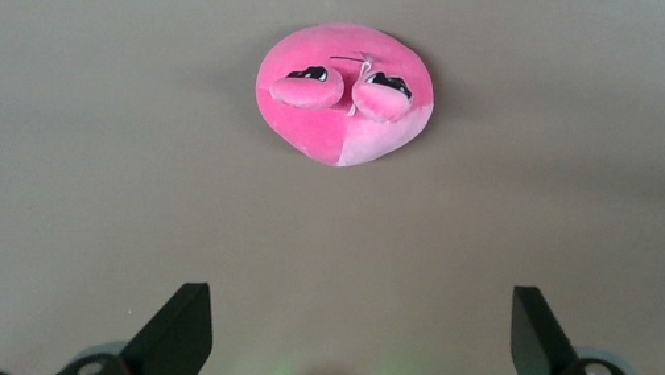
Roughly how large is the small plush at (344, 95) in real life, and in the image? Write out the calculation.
True size ≈ 18.5 cm
Endpoints: (256, 95), (433, 95)
Size in pixels = 433 − 256 = 177 px
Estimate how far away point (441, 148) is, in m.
0.623
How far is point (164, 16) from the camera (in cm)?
59.5
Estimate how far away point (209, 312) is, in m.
0.151
